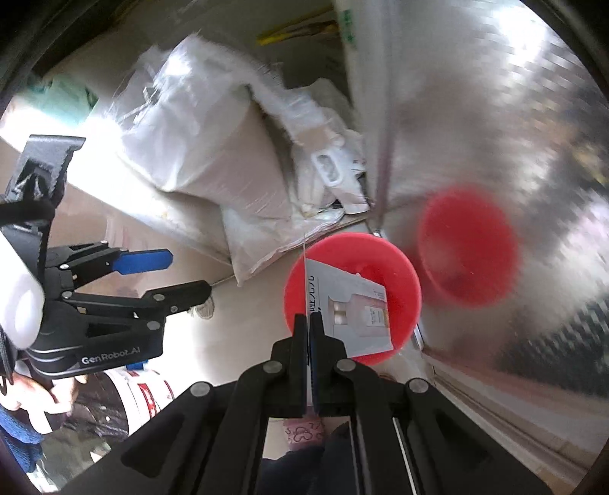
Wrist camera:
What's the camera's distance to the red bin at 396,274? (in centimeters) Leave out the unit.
39.7
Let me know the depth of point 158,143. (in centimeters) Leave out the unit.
19.9
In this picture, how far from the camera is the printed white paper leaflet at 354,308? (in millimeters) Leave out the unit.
151
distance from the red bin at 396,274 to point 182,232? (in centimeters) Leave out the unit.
39.5
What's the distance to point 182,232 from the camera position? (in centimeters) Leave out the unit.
37.4
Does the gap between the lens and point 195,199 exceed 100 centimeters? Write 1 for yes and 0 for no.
0
